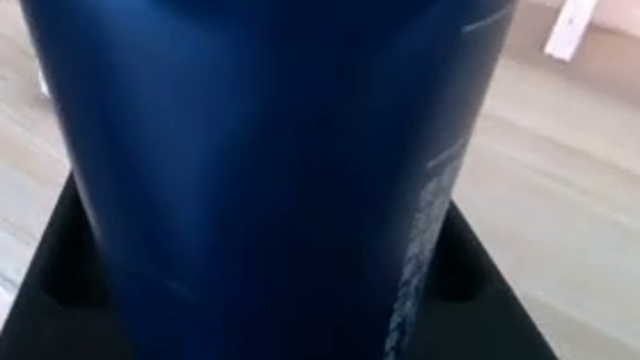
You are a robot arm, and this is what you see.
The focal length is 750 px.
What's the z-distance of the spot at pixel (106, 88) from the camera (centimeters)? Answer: About 4.9 centimeters.
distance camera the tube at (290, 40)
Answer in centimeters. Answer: About 4.7 centimeters.
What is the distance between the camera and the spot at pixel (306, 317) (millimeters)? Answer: About 63 millimeters.
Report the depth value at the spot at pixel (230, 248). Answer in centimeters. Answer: About 5.7 centimeters.
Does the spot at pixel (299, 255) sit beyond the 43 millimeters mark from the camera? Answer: Yes.
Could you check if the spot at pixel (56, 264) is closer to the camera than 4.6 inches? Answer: Yes.
